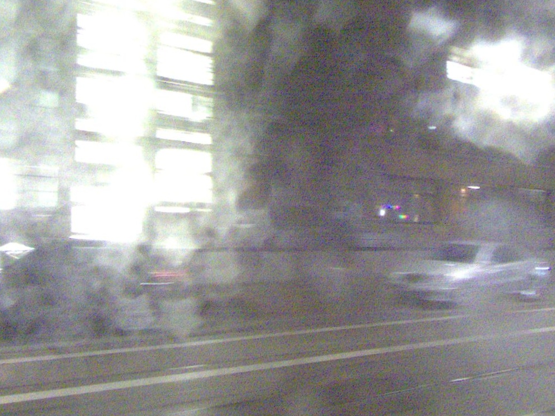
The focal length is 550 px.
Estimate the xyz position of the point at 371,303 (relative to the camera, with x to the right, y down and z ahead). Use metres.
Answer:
(1.85, 1.85, 11.27)

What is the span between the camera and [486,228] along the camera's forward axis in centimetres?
3683

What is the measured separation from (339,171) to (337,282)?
9.94 m

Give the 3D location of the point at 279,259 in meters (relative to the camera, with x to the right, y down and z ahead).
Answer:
(0.03, 1.43, 15.78)

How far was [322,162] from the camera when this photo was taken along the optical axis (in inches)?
955

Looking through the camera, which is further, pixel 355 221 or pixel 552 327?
pixel 355 221

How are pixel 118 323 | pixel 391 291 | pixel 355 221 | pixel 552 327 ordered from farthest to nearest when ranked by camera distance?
pixel 355 221 > pixel 391 291 > pixel 552 327 > pixel 118 323

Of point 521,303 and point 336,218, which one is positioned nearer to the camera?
point 521,303

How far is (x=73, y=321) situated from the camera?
765 cm

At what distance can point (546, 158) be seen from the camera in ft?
135

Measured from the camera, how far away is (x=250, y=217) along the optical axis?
57.5ft

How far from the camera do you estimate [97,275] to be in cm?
793

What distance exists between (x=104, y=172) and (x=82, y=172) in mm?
733

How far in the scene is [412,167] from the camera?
3263 cm

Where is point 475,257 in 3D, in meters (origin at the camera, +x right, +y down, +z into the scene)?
(5.29, 1.29, 15.51)

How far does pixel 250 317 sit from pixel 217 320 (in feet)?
1.99

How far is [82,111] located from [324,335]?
1189 cm

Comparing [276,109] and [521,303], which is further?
[521,303]

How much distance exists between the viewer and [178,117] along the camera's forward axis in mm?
18654

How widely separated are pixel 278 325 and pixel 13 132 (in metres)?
10.7

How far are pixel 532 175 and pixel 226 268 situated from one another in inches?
1242

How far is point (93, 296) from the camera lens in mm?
7924

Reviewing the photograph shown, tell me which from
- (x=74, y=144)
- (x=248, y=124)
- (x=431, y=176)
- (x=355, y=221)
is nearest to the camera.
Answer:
(x=74, y=144)
